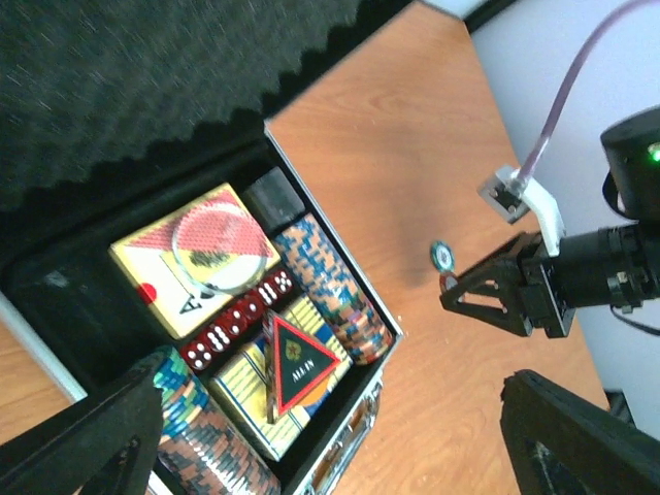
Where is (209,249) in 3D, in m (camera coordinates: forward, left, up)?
(0.254, 0.074, 0.000)

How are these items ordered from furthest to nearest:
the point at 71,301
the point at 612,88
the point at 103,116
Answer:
the point at 612,88 > the point at 71,301 > the point at 103,116

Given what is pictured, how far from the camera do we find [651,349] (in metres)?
0.65

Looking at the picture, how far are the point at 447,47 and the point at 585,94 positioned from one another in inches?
9.66

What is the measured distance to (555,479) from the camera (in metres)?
0.08

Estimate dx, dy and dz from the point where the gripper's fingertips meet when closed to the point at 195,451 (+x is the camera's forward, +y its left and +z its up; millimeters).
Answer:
(109, 68, -69)

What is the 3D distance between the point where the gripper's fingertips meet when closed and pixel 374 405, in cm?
24.5

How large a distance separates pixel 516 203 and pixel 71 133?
29.2cm

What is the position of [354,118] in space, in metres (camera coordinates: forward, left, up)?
(0.440, -0.030, 0.143)

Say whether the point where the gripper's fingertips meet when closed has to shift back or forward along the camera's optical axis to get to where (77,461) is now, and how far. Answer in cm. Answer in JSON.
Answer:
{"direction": "back", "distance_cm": 3.1}

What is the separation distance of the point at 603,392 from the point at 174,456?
709 mm

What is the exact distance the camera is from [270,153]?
31.0 centimetres

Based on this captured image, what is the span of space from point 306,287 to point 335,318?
3.2 centimetres

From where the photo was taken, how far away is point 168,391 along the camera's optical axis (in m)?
0.20

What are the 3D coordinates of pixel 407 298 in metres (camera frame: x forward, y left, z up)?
(0.413, -0.083, -0.051)

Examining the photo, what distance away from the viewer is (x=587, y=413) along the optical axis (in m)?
0.07

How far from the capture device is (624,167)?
25.1 cm

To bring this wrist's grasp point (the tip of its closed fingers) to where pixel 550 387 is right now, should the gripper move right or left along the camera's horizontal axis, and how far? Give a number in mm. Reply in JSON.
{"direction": "right", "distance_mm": 43}

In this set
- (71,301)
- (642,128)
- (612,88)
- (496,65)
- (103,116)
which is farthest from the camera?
(496,65)

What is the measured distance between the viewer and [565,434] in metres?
0.07

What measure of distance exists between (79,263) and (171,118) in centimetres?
9.8

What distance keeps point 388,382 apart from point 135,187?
0.26 meters

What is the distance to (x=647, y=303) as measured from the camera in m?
0.65

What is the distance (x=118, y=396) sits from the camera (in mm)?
77

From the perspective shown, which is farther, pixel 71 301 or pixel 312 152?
pixel 312 152

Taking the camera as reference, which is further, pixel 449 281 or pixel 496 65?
pixel 496 65

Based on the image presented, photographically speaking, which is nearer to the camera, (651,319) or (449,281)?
(449,281)
